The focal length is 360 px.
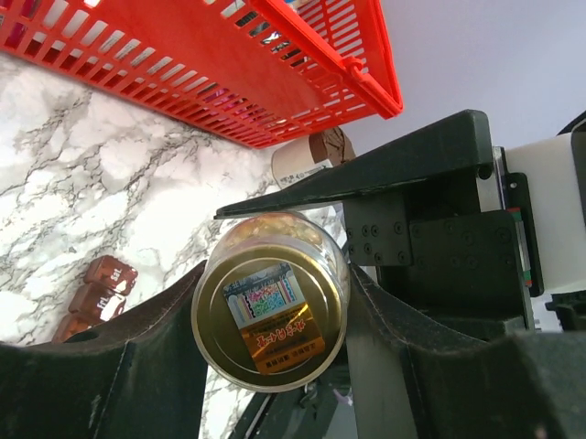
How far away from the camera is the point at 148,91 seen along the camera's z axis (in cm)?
39.6

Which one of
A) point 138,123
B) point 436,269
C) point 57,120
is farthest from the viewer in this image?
point 138,123

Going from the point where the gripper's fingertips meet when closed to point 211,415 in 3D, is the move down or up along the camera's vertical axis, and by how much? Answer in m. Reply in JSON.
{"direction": "down", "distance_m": 0.201}

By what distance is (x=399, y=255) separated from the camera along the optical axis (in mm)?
178

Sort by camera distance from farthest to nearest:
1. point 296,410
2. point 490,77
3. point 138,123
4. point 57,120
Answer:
point 490,77 → point 296,410 → point 138,123 → point 57,120

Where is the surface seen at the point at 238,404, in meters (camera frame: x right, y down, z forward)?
(-0.071, 0.224, 0.442)

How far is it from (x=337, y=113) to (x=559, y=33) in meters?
0.36

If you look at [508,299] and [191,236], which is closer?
[508,299]

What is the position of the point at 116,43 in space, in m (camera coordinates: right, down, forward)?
(-0.159, -0.161, 0.316)

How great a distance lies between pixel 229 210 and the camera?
0.559 ft

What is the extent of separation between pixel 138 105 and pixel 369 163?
375 millimetres

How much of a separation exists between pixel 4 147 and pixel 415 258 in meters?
0.35

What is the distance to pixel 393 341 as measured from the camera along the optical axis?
0.07 m

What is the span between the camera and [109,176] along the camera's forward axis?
0.38m

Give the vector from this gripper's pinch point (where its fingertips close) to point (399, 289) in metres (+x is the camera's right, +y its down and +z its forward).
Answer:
(0.060, 0.015, 0.035)

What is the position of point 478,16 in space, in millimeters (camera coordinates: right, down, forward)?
(287, -325, 557)

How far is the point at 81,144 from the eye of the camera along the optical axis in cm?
36.3

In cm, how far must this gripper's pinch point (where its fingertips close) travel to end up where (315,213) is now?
55.4

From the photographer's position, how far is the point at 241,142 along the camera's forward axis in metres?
0.55

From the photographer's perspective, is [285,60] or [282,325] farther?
[285,60]

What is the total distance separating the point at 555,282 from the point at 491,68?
0.56 m

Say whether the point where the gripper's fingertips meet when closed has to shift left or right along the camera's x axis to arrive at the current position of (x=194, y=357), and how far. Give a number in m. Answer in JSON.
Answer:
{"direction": "left", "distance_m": 0.024}

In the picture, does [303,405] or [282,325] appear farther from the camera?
[303,405]

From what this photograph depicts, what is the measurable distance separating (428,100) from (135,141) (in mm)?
498

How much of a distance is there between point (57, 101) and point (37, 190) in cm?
9.9

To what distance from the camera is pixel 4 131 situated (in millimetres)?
311

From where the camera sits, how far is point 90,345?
65 mm
